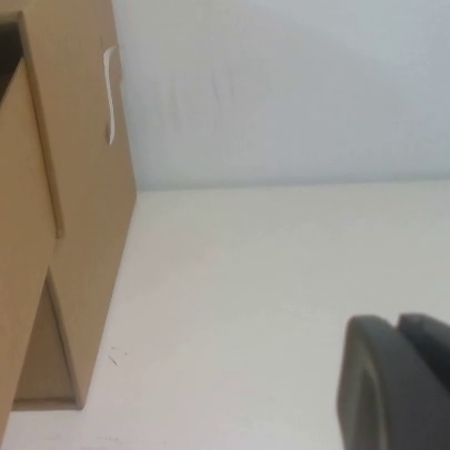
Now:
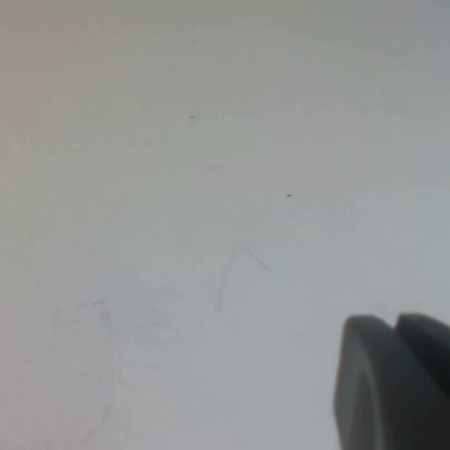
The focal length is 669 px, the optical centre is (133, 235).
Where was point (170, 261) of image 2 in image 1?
out of view
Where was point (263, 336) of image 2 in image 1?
out of view
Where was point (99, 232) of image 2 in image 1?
out of view
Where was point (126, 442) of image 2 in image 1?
out of view
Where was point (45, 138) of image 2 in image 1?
[273, 443]
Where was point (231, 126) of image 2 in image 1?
out of view
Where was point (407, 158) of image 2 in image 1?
out of view
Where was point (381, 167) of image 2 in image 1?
out of view
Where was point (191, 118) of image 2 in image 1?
hidden
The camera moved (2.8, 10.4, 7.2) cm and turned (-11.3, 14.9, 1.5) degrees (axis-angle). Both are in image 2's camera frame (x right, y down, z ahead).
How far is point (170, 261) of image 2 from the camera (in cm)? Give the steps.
In image 1: out of view, so can't triangulate
Estimated depth ≈ 32.2 cm
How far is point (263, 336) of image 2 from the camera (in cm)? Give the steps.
In image 1: out of view, so can't triangulate
Estimated depth ≈ 28.7 cm
